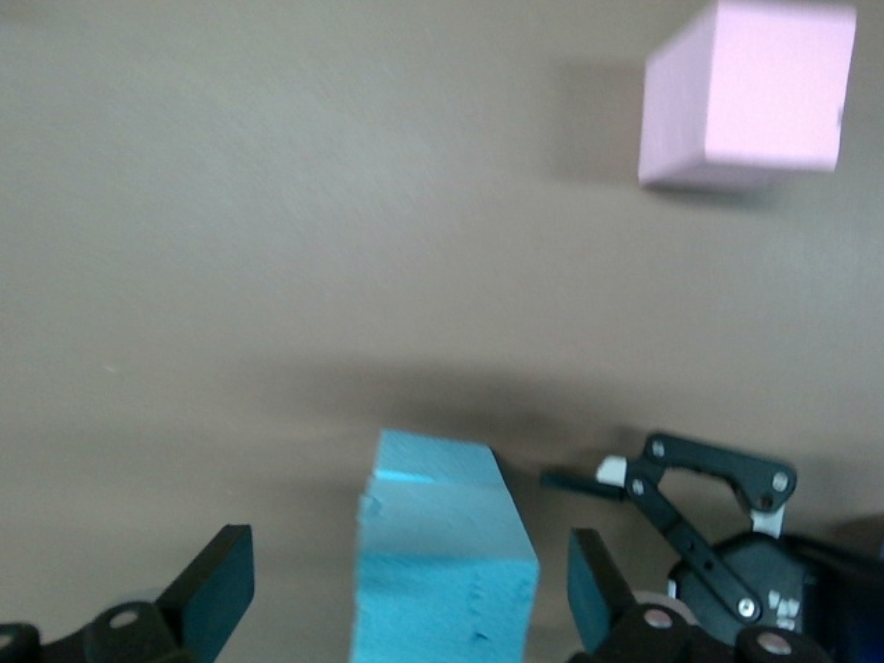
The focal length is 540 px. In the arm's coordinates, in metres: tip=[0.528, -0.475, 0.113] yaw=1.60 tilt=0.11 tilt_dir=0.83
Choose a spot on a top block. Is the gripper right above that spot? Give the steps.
Top block: pixel (439, 554)
Where the gripper would land: (408, 416)
Offset right in the image ≈ 0.009 m
Offset up in the image ≈ -0.008 m
Image right, in the arm's axes = (cos(yaw), sin(yaw)) = (cos(1.60), sin(1.60)) = (-0.029, 1.000)
Image up, in the arm's axes = (-sin(yaw), cos(yaw)) = (-1.000, -0.029)
Move = offset right × image right + offset up × image up = 0.009 × (-0.029, 1.000) + (-0.008) × (-1.000, -0.029) = (0.008, 0.009) m
New position = tip + move = (0.528, -0.475) + (0.008, 0.009) = (0.536, -0.466) m
Distance to move = √(0.008² + 0.009²) = 0.012 m
Lined up (within 0.02 m)? 0.012 < 0.02, so yes
